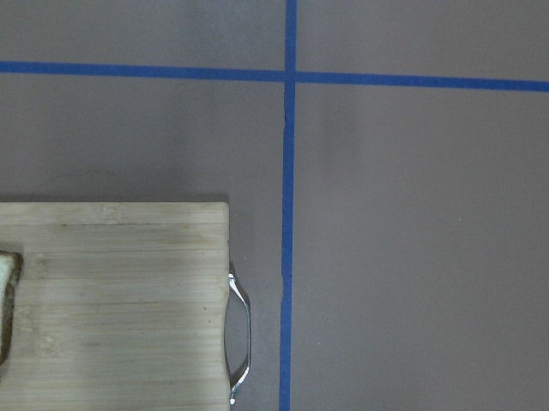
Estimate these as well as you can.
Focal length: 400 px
Could you estimate how far point x=189, y=276 is from the camera?
13.5 in
What's the camera's distance to point x=50, y=194?
13.8 in
From this vantage point, how far off is point x=220, y=183?
14.2 in
Estimate how far from the lens point x=512, y=327 is.
15.0 in
What's the camera's distance to point x=183, y=263?
13.5 in
